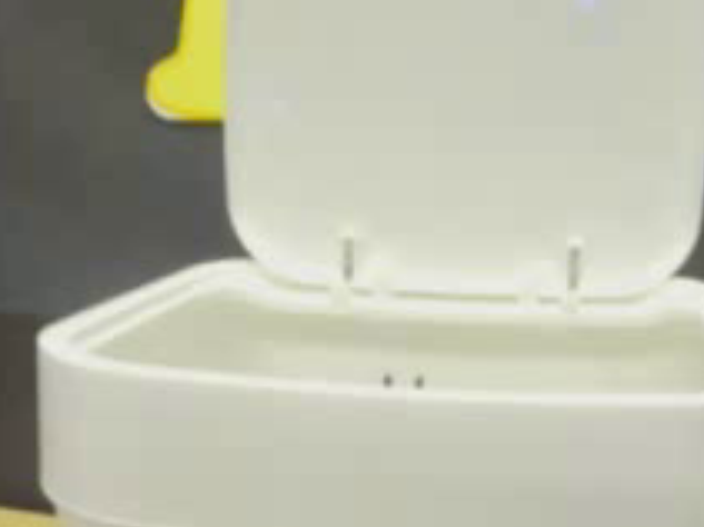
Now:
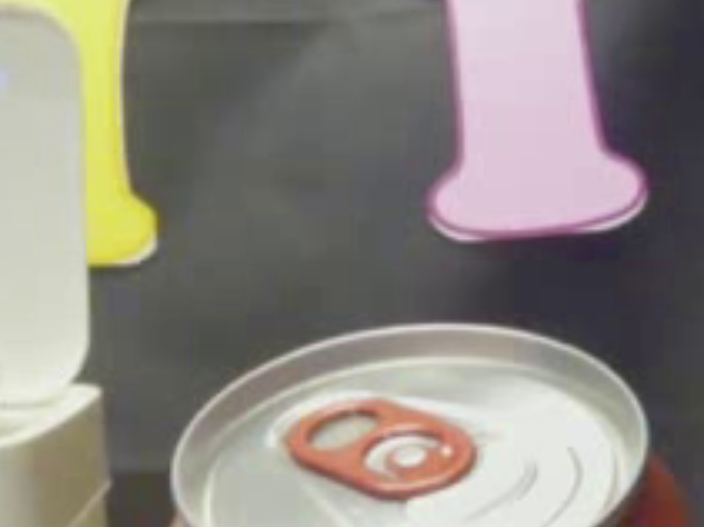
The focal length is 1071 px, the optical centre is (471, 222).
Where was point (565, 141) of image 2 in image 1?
out of view
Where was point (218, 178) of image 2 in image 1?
hidden
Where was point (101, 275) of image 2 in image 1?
hidden
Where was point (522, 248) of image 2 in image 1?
out of view
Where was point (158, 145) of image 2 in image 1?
hidden
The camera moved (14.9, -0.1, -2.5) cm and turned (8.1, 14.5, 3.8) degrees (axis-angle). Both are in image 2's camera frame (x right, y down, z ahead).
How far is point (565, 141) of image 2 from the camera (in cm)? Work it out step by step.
In image 1: out of view, so can't triangulate
Depth ≈ 77.6 cm
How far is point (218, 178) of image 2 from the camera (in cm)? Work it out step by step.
In image 1: hidden, so can't triangulate
Depth ≈ 76.7 cm
